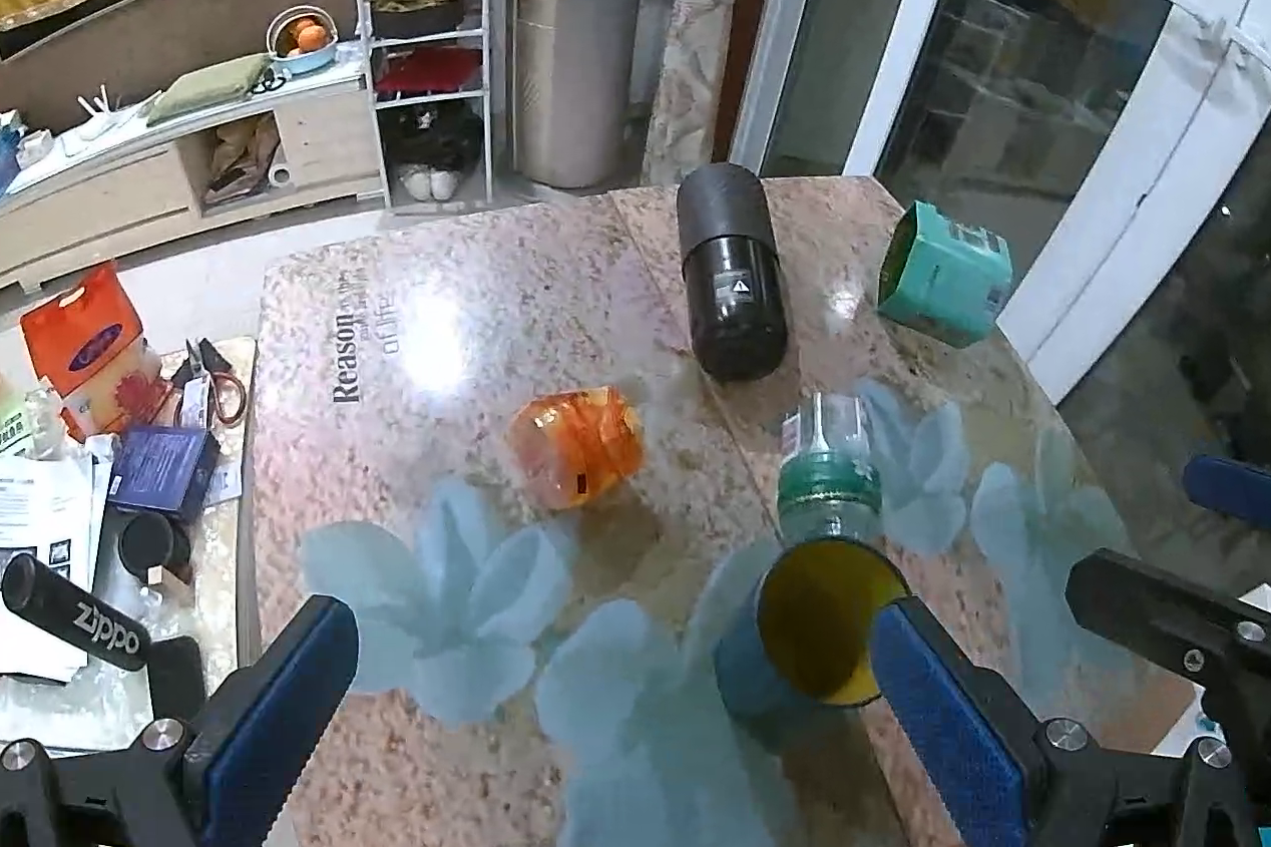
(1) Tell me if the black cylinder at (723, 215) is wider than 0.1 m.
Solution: No.
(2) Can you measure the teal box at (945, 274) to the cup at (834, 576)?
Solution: 0.30 m.
